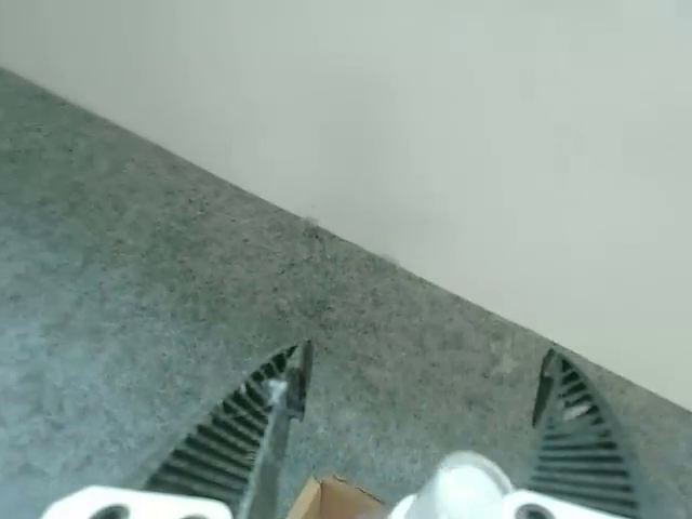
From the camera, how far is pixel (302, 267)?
It's roughly 326 mm from the lens.
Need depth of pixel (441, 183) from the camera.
286 mm or so.
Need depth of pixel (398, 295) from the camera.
It's about 322 mm away.
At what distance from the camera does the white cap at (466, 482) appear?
Somewhere near 101 mm.
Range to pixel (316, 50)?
Estimated at 272 mm.
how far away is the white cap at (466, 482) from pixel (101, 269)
It comes to 272 mm.
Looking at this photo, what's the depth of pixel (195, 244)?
Somewhere near 325 mm.
